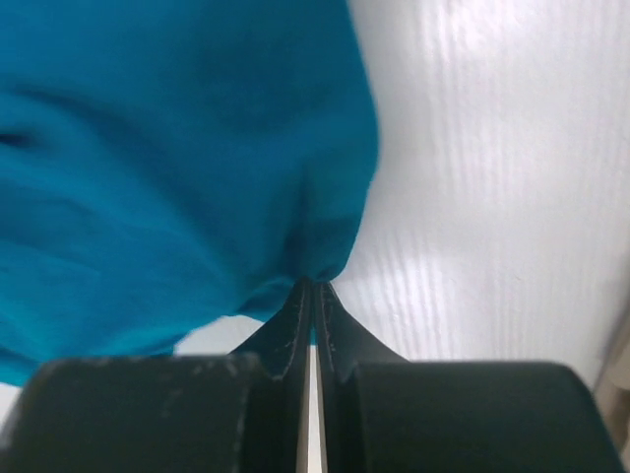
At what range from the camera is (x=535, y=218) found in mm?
128

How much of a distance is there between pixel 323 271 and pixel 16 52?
4.43 inches

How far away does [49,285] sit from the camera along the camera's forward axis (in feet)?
0.449

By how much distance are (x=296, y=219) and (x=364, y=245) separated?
0.088 feet

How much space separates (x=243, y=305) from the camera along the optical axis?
0.152 meters

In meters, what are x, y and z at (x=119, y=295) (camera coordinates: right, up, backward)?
(-0.073, -0.020, -0.142)

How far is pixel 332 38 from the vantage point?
0.336 feet

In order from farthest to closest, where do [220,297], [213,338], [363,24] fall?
[213,338], [220,297], [363,24]

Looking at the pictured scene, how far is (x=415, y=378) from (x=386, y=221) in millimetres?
104

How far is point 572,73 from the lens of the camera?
103 mm

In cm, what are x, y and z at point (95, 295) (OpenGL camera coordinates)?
(-8.1, -2.0, -14.1)

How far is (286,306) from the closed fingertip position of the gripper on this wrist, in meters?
0.040

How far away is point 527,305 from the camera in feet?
0.486

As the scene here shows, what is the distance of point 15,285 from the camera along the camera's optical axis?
135mm

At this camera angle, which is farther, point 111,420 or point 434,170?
point 434,170

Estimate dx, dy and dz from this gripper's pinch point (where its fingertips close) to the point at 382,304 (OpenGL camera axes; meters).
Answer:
(0.028, -0.008, -0.005)

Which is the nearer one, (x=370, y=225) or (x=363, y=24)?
(x=363, y=24)

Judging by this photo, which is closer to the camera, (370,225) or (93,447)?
(93,447)

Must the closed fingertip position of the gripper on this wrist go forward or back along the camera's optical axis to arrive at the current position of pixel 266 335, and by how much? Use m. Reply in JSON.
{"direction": "back", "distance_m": 0.060}

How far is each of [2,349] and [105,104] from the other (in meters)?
0.120

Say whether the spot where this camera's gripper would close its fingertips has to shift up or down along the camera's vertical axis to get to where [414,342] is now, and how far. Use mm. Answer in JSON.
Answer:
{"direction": "down", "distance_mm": 26}

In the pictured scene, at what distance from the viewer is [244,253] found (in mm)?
137

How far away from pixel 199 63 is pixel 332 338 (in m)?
0.082

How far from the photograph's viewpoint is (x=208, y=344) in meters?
0.178

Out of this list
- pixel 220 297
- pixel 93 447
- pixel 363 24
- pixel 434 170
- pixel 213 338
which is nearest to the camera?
pixel 93 447

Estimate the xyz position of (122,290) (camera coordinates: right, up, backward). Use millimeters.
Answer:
(-71, -18, -141)

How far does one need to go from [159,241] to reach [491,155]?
112 millimetres
